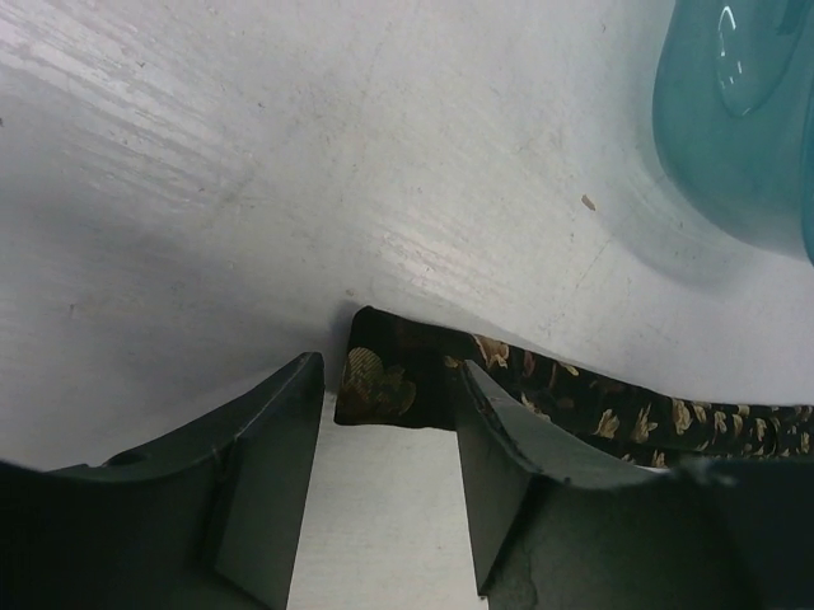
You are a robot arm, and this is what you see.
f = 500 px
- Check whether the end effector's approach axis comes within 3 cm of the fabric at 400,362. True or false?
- True
